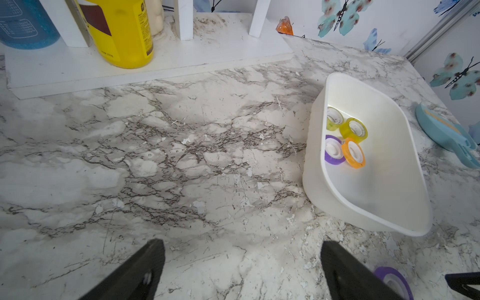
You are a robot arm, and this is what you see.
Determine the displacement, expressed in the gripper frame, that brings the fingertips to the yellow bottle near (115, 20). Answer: Left 14.4 centimeters / up 12.8 centimeters / forward 17.2 centimeters.
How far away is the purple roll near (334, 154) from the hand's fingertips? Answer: Roughly 25.4 centimeters.
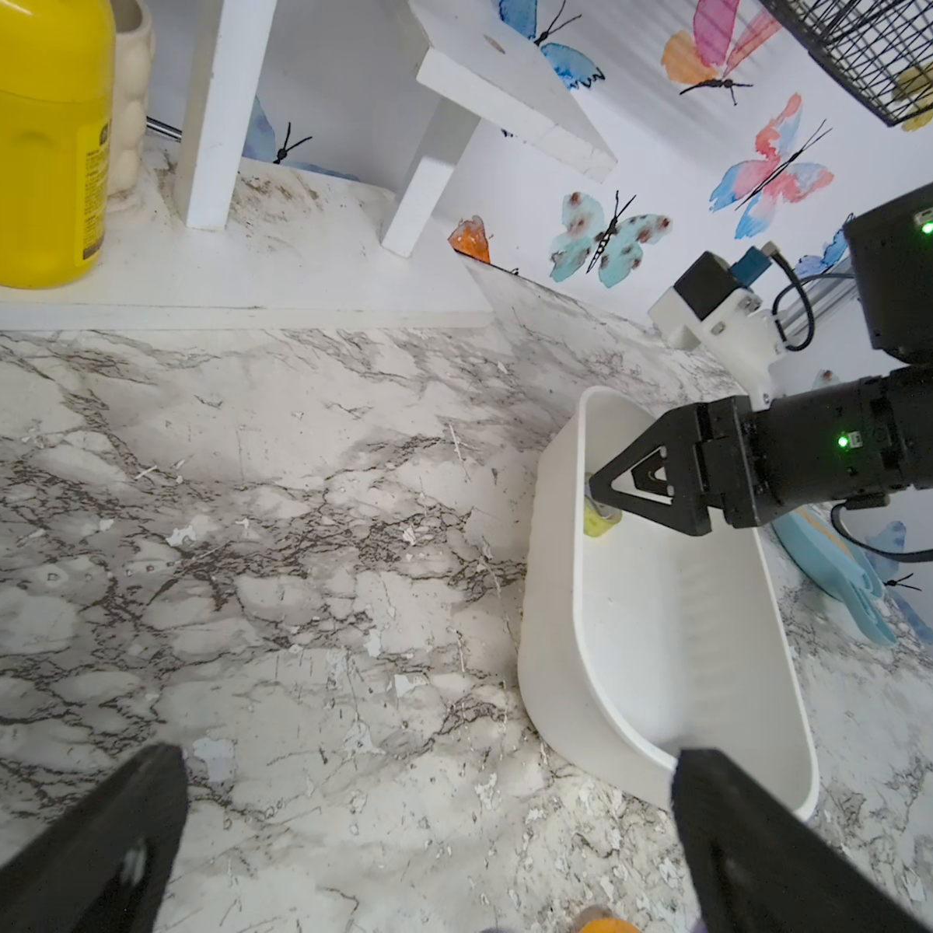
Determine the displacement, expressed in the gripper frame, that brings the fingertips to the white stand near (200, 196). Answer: Left 13.2 centimeters / up 8.7 centimeters / forward 27.7 centimeters.
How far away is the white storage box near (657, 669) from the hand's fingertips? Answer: Roughly 29.0 centimeters.
